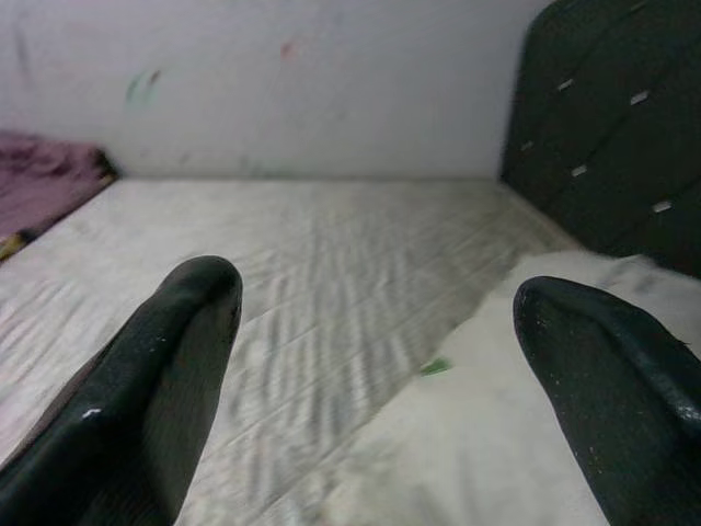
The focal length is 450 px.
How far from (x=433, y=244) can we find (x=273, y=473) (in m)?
0.675

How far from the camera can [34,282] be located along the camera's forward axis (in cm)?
85.7

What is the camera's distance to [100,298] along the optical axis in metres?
0.812

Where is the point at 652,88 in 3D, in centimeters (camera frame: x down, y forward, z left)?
(-33.1, 84.3, -57.0)

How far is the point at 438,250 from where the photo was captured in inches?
40.61

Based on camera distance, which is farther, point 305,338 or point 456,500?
point 305,338

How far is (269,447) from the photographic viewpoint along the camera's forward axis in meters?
0.542

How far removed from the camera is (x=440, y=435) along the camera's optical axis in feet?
1.382

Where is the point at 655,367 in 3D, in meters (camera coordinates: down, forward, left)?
(0.015, 0.064, -0.044)

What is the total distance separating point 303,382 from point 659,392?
2.007 ft

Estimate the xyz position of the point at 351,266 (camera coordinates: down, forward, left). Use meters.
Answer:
(0.011, 0.949, 0.005)

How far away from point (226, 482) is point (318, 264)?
0.516m

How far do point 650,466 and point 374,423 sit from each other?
430 mm

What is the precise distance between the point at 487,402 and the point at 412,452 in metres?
0.087

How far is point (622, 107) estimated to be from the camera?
0.915m

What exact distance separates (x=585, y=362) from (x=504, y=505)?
1.157 ft

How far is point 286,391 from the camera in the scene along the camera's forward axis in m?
0.625

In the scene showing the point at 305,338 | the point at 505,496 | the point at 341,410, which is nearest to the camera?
the point at 505,496

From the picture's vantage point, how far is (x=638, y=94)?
2.874ft

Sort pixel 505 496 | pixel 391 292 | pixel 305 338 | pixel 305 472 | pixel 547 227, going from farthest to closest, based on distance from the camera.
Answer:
pixel 547 227, pixel 391 292, pixel 305 338, pixel 305 472, pixel 505 496

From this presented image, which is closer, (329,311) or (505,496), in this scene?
(505,496)

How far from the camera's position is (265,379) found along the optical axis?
0.644m

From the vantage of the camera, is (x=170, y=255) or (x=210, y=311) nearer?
(x=210, y=311)
